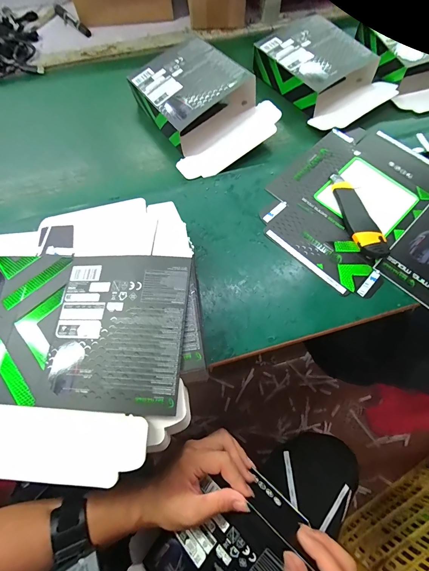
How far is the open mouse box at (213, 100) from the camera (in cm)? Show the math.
Edges: (165, 51), (240, 158)
Actual span parallel to the image plane ≈ 23.5 cm
Apparent span = sqrt((240 - 165)^2 + (158 - 51)^2) = 131 px
Focal length ≈ 300 px
Depth = focal length * actual span / apparent span = 300 * 23.5 / 131 = 53.8 cm
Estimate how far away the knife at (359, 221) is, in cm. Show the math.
Edges: (330, 176), (381, 258)
Actual span parallel to the image plane ≈ 15.0 cm
Apparent span = sqrt((381 - 330)^2 + (258 - 176)^2) = 97 px
Depth = focal length * actual span / apparent span = 300 * 15.0 / 97 = 46.4 cm
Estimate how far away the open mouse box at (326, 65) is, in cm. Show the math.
Edges: (277, 29), (367, 112)
Actual span parallel to the image plane ≈ 23.9 cm
Apparent span = sqrt((367 - 277)^2 + (112 - 29)^2) = 122 px
Depth = focal length * actual span / apparent span = 300 * 23.9 / 122 = 58.8 cm
